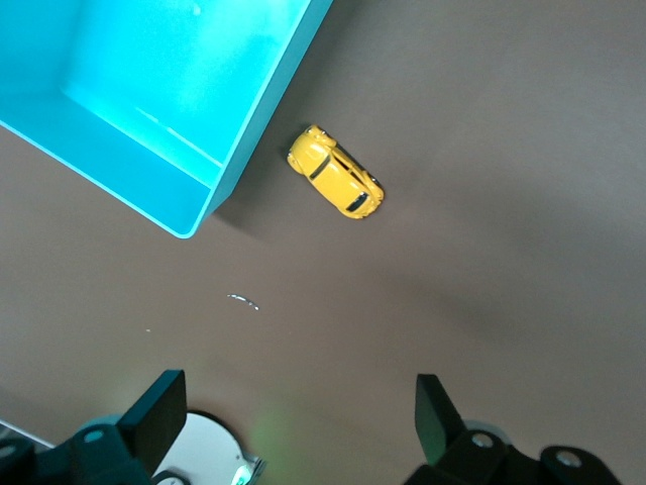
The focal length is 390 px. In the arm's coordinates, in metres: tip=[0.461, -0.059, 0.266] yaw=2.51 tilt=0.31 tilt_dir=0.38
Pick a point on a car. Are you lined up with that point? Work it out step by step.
Car: at (336, 186)
Going straight down, the gripper lands at: (358, 220)
Offset right in the image ≈ -0.021 m
Offset up in the image ≈ 0.038 m
Image right, in the arm's axes = (cos(yaw), sin(yaw)) = (cos(2.51), sin(2.51)) = (-0.807, 0.590)
Image up, in the arm's axes = (-sin(yaw), cos(yaw)) = (-0.590, -0.807)
Move = offset right × image right + offset up × image up = -0.021 × (-0.807, 0.590) + 0.038 × (-0.590, -0.807) = (-0.005, -0.043) m
Target = tip + move = (0.461, -0.059) + (-0.005, -0.043) = (0.456, -0.102) m
Length of the move = √((-0.005)² + (-0.043)²) = 0.043 m
Lined up (within 0.02 m)? 0.043 ≥ 0.02, so no
